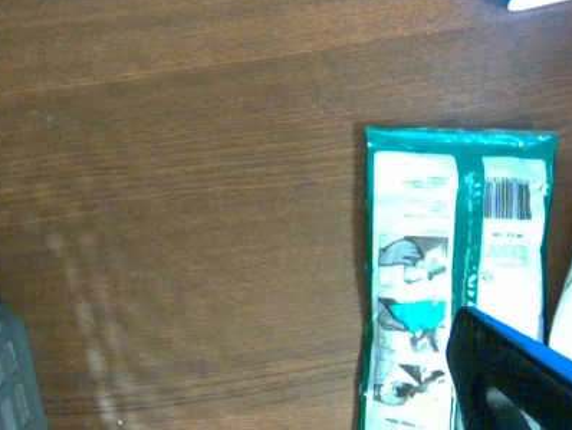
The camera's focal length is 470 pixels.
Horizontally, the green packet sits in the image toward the right.
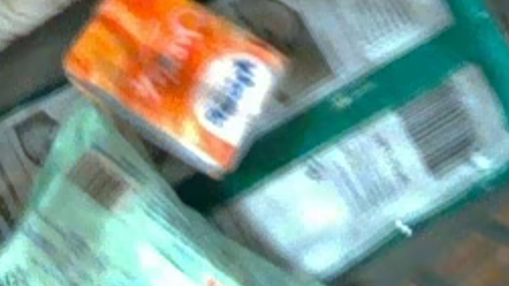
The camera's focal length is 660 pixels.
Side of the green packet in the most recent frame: left.
